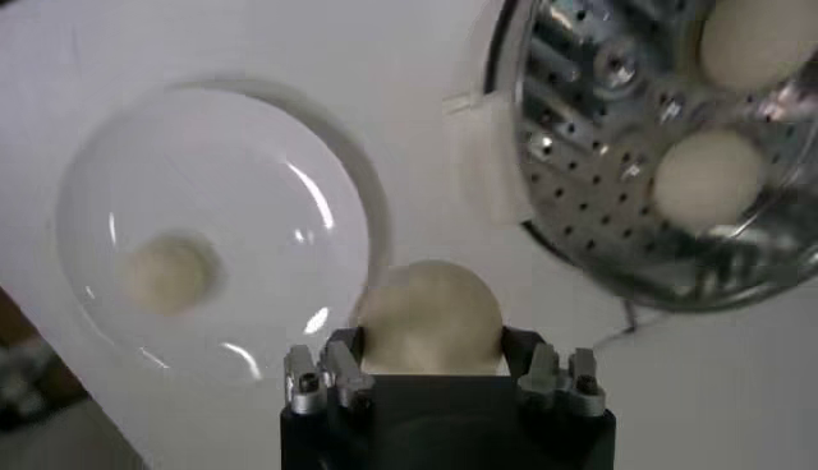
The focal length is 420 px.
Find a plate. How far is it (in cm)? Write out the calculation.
Location: (202, 165)
Edge pixels: (86, 312), (337, 159)
Span in pixels = sqrt((337 - 86)^2 + (312 - 159)^2) = 294 px
True span: about 33.1 cm
Distance = focal length * true span / span in pixels = 420 * 33.1 / 294 = 47.3 cm
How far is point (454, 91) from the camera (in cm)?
44.6
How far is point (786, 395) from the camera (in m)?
0.627
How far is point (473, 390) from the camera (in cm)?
16.1
